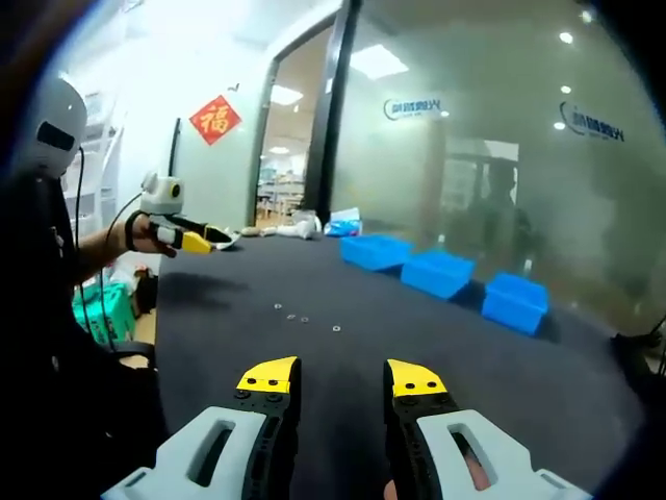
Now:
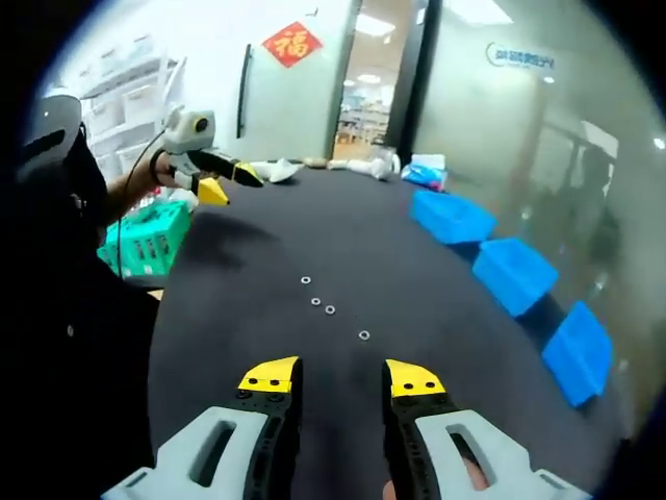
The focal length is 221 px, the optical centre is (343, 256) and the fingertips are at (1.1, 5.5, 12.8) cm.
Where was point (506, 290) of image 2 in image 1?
[434, 283]
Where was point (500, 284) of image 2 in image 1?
[427, 281]
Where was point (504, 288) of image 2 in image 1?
[432, 282]
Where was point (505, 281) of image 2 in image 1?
[430, 277]
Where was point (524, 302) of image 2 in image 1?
[451, 285]
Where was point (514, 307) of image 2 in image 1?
[444, 293]
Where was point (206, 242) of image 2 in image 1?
[183, 292]
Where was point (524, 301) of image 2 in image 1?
[451, 284]
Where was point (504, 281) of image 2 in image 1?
[429, 277]
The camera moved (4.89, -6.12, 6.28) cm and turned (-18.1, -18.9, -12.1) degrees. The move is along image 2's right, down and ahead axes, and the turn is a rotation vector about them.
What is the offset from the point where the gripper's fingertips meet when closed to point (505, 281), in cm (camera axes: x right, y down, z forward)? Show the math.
Same point in image 1: (430, 277)
Lens distortion: large, but it mostly cancels out here
Without the rotation = (430, 277) rotated by (18.1, 18.9, 12.1) degrees = (532, 234)
Shift in y = 234 − 281 = -47 px
Pixels from centre = 234 − 256 = -22 px
Depth = (focal length × move down − pixels from centre × move ahead) / shift = (221 × (-6.12) − (-22) × 6.28) / (-47) = (-1352.52 − (-138.16)) / (-47) = -1214.36 / (-47) = 25.8 cm
Right of the camera ≈ 23.5 cm
Down from the camera ≈ 3.6 cm
Offset = (right, down, depth) − fingertips = (23.5, 3.6, 25.8) − (1.1, 5.5, 12.8) = (22.4, -1.9, 13.0) cm
Between the fingers? no
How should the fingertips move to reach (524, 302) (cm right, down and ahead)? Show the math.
Same point in image 1: (451, 285)
Lens distortion: too large to triangulate
Depth ≈ 21.8 cm
Right of the camera ≈ 24.4 cm
Down from the camera ≈ 6.2 cm
Offset = (right, down, depth) − fingertips = (24.4, 6.2, 21.8) − (1.1, 5.5, 12.8) = (23.3, 0.7, 9.0) cm
Between the fingers? no
